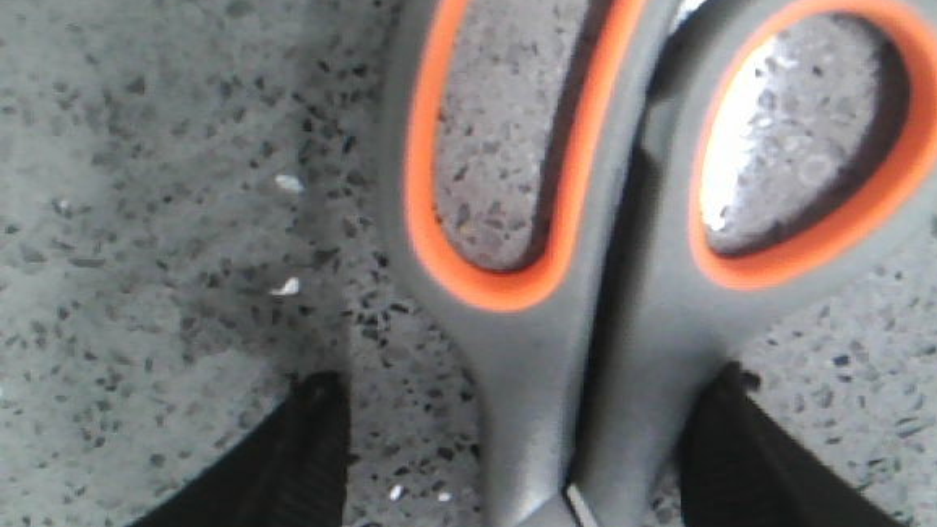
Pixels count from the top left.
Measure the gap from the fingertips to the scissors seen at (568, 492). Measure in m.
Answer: 0.013 meters.
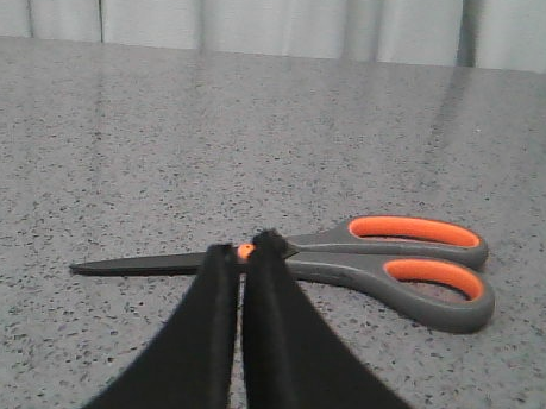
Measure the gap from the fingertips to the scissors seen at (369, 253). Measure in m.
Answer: 0.185 meters.
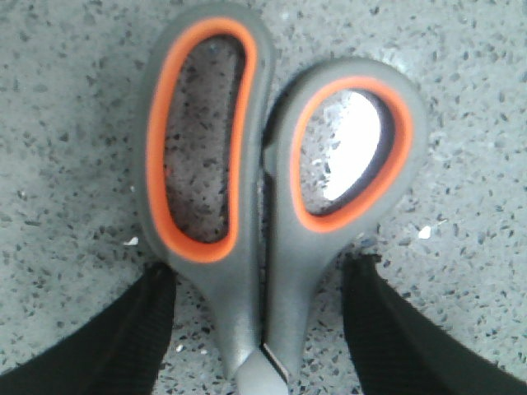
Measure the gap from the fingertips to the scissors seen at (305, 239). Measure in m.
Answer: 0.021 meters.
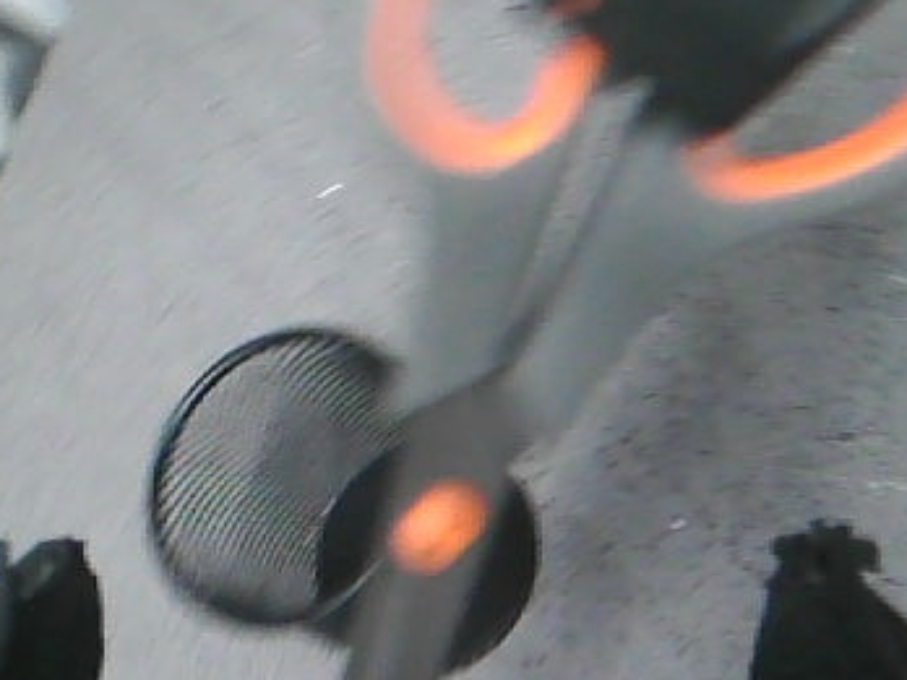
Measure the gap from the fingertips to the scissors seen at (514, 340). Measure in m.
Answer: 0.068 meters.
